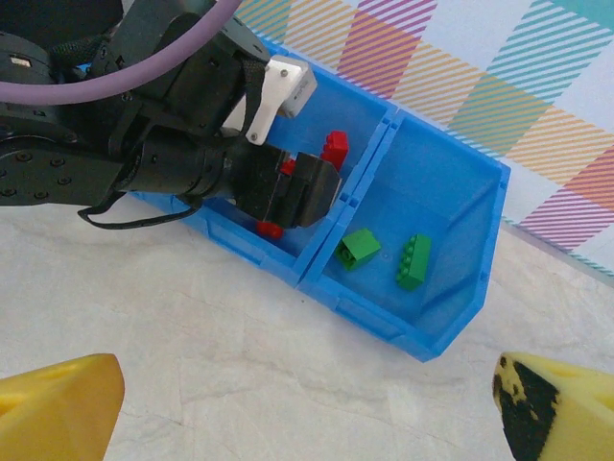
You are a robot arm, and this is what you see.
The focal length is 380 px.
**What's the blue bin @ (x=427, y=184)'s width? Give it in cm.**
Approx. 14.9 cm

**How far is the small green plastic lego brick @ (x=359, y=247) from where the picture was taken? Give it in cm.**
Approx. 43.6 cm

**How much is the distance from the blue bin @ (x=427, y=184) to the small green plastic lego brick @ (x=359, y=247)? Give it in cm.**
Approx. 14.5 cm

